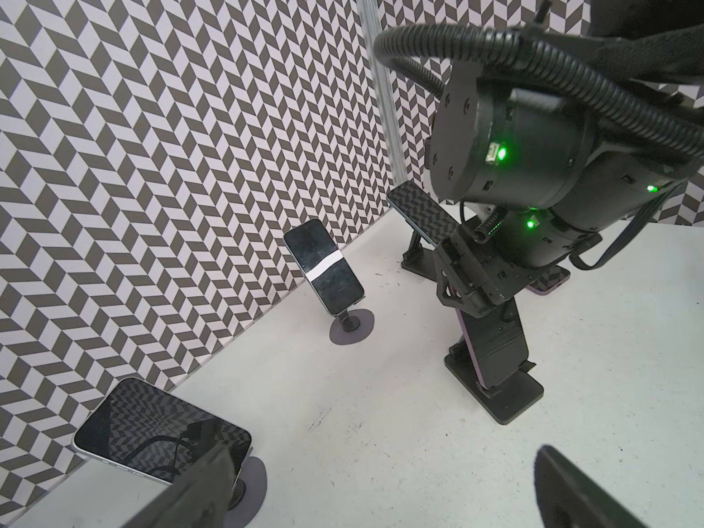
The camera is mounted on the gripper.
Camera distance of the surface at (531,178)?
5.2 inches
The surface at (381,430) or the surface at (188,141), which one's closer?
the surface at (381,430)
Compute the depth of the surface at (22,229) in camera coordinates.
17.3 inches
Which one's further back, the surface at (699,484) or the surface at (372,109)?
the surface at (372,109)
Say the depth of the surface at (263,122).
25.2 inches
